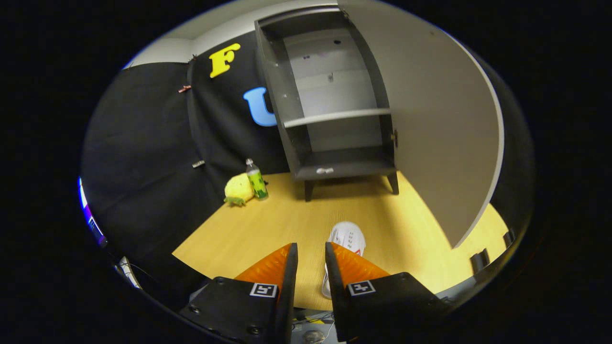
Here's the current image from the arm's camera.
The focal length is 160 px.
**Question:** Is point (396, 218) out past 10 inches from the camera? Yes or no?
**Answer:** Yes.

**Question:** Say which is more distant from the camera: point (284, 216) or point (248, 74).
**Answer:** Point (248, 74).

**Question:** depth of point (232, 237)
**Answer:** ~17.9 inches.

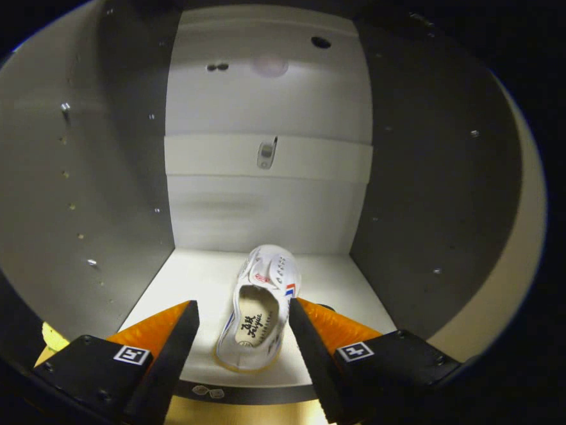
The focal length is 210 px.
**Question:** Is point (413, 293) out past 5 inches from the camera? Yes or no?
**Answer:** Yes.

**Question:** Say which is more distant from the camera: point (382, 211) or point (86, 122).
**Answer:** Point (382, 211).

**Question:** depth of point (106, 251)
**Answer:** ~6.2 inches.

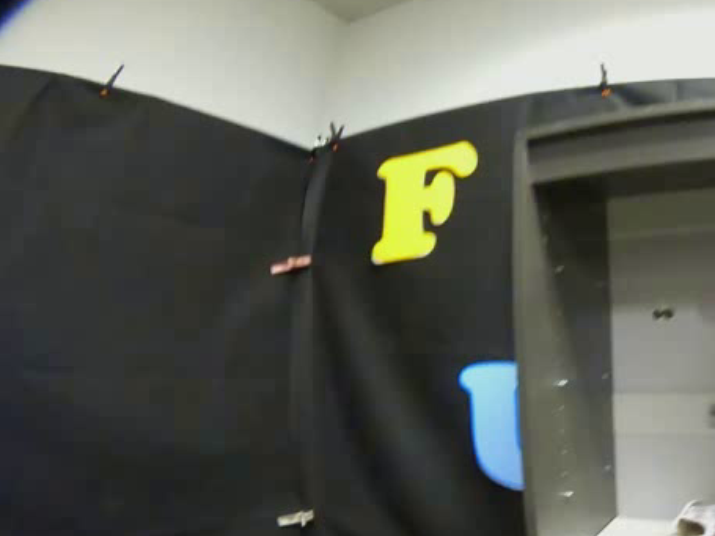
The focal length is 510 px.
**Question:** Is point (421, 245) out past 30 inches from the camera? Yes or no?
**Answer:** Yes.

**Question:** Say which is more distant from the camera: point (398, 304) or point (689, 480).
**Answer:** Point (398, 304).

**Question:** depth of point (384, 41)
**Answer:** ~59.3 inches.

